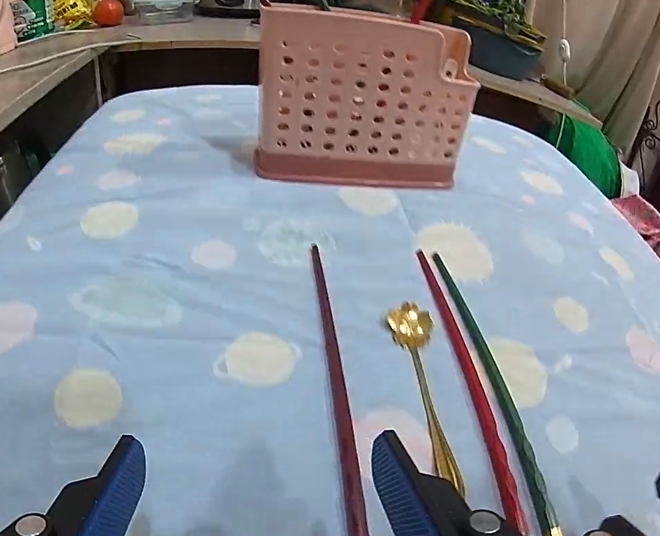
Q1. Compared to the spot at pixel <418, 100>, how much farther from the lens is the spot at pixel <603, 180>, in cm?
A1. 70.1

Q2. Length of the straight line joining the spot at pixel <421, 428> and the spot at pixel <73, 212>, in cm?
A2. 28.6

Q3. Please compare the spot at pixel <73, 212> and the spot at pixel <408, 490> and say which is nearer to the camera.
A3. spot at pixel <408, 490>

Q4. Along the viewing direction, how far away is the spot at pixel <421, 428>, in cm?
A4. 19.7

